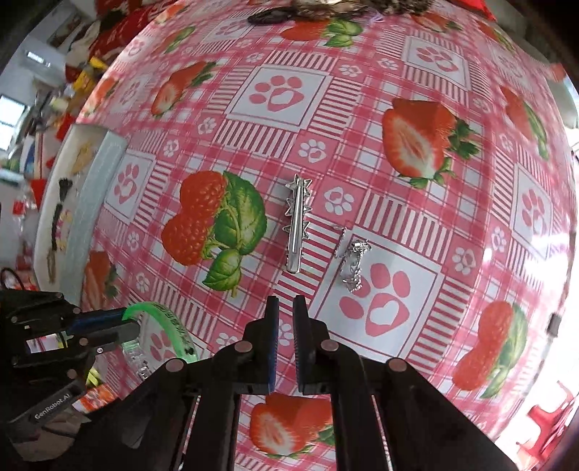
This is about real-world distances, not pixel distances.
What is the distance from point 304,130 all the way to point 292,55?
0.10 metres

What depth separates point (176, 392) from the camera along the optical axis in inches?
2.11

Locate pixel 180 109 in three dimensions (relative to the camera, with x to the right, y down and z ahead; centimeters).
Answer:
(-10.4, -13.7, 17.4)

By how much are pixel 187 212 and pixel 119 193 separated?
108mm

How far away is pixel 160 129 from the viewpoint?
17.8 cm

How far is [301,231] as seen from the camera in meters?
0.14

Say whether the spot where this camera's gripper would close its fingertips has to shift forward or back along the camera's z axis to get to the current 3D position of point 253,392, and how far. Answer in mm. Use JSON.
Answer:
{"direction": "back", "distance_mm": 66}

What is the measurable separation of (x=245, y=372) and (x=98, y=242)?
0.24m

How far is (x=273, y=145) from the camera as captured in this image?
14.8 centimetres

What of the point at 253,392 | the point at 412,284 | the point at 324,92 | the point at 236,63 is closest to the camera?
the point at 253,392

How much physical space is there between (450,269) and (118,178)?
315 millimetres

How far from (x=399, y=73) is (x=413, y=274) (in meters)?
0.17

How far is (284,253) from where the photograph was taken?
0.14 m

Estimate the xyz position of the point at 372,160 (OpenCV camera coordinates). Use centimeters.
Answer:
(5.9, -5.8, 13.2)

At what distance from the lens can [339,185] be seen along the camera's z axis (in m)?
0.14

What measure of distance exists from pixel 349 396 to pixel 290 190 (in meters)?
0.12

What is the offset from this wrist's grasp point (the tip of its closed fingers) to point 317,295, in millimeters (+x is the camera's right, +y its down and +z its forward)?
(20, -7, 5)

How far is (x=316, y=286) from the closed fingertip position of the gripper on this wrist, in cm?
2.3

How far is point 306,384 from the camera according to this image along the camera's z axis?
0.213 feet

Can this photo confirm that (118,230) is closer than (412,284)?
No

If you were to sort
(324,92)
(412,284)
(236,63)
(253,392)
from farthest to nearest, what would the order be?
1. (236,63)
2. (324,92)
3. (412,284)
4. (253,392)

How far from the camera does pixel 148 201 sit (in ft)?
0.57

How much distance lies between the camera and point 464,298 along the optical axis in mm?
110

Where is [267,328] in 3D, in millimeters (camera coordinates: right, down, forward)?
(-7, 34, 90)

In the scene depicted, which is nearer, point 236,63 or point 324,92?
point 324,92

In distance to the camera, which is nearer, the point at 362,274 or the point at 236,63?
the point at 362,274

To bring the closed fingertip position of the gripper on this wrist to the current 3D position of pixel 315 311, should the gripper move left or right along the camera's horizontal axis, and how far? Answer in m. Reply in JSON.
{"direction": "right", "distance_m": 0.019}
